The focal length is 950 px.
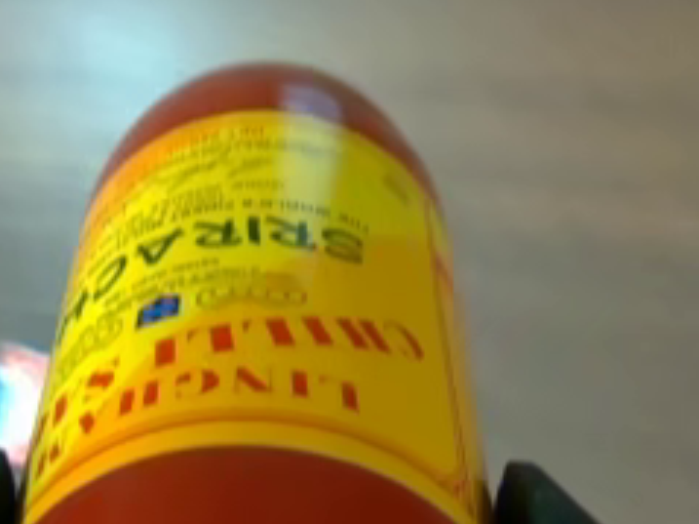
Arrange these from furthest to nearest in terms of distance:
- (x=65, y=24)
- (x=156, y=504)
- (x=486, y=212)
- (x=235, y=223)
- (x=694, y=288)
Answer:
(x=65, y=24) → (x=486, y=212) → (x=694, y=288) → (x=235, y=223) → (x=156, y=504)

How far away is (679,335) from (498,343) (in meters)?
0.067

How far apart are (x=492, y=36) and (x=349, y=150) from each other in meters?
0.307

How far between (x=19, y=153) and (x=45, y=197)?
0.031m

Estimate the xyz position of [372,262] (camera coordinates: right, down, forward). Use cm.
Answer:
(0.2, 0.0, 9.9)

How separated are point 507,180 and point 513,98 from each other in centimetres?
3.4

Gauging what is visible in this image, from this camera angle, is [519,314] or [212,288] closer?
[212,288]

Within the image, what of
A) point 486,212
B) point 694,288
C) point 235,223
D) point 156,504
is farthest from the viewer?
point 486,212

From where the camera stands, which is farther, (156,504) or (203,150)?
(203,150)

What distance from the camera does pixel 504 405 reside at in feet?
1.278

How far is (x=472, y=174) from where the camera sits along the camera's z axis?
39.9cm

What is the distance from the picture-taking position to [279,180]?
0.335 ft

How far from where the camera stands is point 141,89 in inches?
17.96

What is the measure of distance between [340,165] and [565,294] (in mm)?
291

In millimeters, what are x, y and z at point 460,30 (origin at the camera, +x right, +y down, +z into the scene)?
(47, -99, 405)

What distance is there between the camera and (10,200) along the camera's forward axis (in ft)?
1.574

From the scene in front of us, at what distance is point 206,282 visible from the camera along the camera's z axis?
92 mm

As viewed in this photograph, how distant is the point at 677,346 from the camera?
370 millimetres

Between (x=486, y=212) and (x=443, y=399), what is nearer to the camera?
(x=443, y=399)

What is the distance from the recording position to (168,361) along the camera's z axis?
0.087 metres

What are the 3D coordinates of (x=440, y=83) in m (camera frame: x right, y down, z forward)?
(0.038, -0.077, 0.406)

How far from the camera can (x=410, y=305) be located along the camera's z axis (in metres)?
0.099

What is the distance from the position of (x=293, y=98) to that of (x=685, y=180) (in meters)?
0.292
